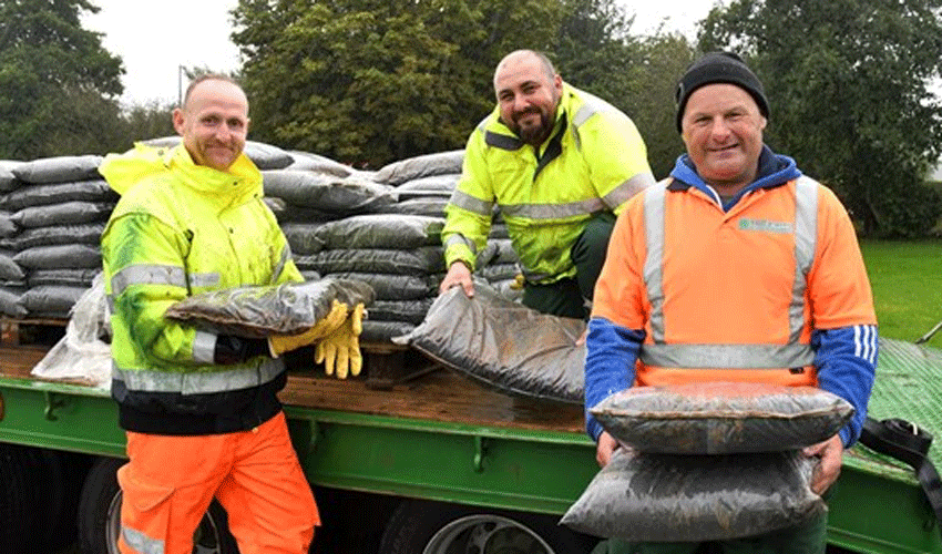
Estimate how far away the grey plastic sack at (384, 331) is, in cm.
407.0
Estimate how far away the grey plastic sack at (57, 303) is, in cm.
470.7
